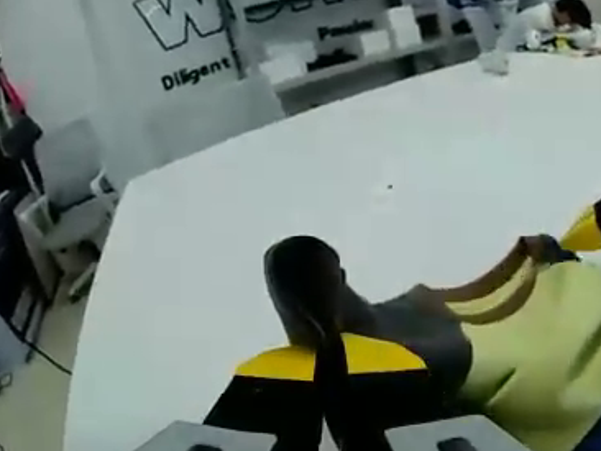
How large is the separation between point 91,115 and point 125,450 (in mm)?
2277

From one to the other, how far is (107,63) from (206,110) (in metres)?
1.651

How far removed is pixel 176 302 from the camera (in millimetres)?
404

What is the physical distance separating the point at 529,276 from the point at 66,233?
1990 millimetres

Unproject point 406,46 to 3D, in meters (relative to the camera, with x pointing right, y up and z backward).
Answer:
(0.745, 1.253, -2.148)

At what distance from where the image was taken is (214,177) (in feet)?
2.424

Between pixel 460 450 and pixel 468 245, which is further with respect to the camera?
pixel 468 245

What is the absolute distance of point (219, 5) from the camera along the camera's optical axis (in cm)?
213.4

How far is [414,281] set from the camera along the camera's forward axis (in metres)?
0.330

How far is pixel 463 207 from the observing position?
40.2 cm

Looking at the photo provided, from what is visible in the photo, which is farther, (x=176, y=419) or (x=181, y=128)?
(x=181, y=128)

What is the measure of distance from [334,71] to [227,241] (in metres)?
1.851

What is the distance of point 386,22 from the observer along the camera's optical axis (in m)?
2.149

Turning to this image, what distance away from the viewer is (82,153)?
1.732 m

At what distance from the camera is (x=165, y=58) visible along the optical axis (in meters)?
2.173

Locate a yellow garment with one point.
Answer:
(560, 350)

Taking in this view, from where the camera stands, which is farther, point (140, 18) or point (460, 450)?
point (140, 18)

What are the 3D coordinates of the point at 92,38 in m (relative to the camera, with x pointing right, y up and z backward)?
(-1.509, 1.259, -1.885)

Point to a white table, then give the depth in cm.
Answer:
(414,184), 48.6 cm
